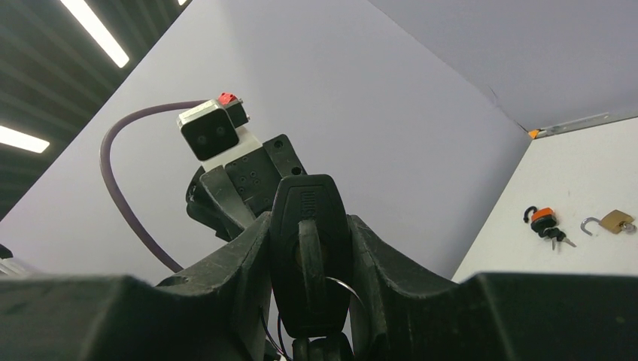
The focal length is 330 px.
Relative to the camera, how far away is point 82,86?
2.434 metres

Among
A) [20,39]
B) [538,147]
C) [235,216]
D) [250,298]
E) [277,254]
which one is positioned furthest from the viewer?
[20,39]

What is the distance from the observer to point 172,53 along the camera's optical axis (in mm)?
748

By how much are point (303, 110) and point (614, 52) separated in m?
0.638

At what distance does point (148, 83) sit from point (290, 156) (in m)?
0.612

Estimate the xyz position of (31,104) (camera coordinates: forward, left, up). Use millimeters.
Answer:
(2271, 2004, 534)

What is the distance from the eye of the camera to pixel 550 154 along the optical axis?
0.800m

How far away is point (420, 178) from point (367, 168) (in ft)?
0.494

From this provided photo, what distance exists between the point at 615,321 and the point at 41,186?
87.7 centimetres

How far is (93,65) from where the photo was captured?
2.387 meters

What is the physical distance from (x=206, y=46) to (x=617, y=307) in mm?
855

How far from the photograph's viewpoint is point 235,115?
0.956 ft

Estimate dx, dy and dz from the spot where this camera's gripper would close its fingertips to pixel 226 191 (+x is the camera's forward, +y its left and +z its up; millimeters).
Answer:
(113, 70, 9)

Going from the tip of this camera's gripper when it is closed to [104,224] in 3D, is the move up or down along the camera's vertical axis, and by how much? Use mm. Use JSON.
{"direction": "down", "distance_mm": 77}

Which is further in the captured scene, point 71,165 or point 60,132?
point 60,132

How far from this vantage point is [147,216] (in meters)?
0.708

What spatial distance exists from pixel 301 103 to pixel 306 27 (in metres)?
0.198

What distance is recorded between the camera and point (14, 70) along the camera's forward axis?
2098 mm

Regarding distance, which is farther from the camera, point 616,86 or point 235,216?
point 616,86

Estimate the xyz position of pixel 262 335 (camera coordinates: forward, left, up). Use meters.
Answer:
(0.112, 0.019, -0.054)

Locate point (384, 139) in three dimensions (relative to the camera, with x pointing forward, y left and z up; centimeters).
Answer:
(85.6, -17.8, 10.6)

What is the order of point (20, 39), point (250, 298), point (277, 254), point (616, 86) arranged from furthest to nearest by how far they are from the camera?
1. point (20, 39)
2. point (616, 86)
3. point (277, 254)
4. point (250, 298)

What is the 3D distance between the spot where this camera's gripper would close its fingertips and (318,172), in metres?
0.662

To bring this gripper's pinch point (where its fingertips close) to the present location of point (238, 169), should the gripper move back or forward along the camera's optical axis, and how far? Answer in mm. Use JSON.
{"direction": "forward", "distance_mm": 127}

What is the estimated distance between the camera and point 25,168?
2.524 m

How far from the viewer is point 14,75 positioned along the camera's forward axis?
83.16 inches

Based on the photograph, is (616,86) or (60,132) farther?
(60,132)
